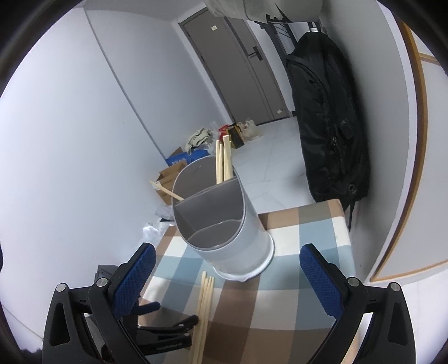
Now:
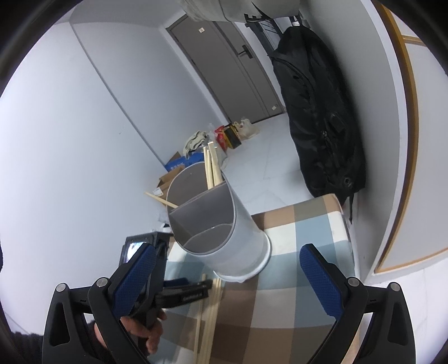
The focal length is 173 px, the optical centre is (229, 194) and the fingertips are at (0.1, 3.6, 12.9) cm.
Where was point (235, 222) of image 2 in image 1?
[244, 218]
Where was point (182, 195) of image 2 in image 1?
[189, 188]
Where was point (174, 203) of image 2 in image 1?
[179, 196]
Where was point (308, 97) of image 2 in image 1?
[322, 102]
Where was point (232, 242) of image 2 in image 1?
[239, 238]
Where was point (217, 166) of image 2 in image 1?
[230, 160]
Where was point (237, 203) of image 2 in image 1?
[247, 200]
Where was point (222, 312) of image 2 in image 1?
[222, 311]
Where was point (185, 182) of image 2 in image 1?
[193, 175]
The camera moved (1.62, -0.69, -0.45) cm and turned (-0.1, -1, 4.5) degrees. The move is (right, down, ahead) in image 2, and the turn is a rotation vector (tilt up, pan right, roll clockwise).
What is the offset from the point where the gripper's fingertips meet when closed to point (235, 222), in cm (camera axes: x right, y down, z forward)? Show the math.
Same point in image 1: (244, 218)
Lens distortion: small
Without the rotation = (244, 218) rotated by (0.1, 1, -4.5) degrees = (249, 216)
Shift in x = 249 - 235 = 14 px
Pixels from centre = 249 - 229 = 20 px
Depth = (focal length * move right - pixels from centre * move ahead) / shift = (173 * 1.62 - 20 * (-0.45)) / 14 = (280.26 - (-9)) / 14 = 289.26 / 14 = 20.7 cm
Right of the camera = (x - centre x) * depth / focal length = (235 - 229) * 20.7 / 173 = 0.7 cm
Down from the camera = (y - centre y) * depth / focal length = (222 - 194) * 20.7 / 173 = 3.4 cm
From the fingertips = (right, down, depth) - fingertips = (0.7, 3.4, 20.7) - (0.1, 3.6, 12.9) = (0.6, -0.2, 7.8) cm
Between the fingers? no
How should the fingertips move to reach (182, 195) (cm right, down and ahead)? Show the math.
Same point in image 1: (189, 188)
Lens distortion: small
Without the rotation = (189, 188) rotated by (0.1, 1, -4.5) degrees = (192, 191)
Shift in x = 192 - 182 = 10 px
Pixels from centre = 192 - 229 = -37 px
Depth = (focal length * move right - pixels from centre * move ahead) / shift = (173 * 1.62 - (-37) * (-0.45)) / 10 = (280.26 - 16.65) / 10 = 263.61 / 10 = 26.4 cm
Right of the camera = (x - centre x) * depth / focal length = (182 - 229) * 26.4 / 173 = -7.2 cm
Down from the camera = (y - centre y) * depth / focal length = (195 - 194) * 26.4 / 173 = 0.2 cm
From the fingertips = (right, down, depth) - fingertips = (-7.2, 0.2, 26.4) - (0.1, 3.6, 12.9) = (-7.3, -3.4, 13.5) cm
Between the fingers? no
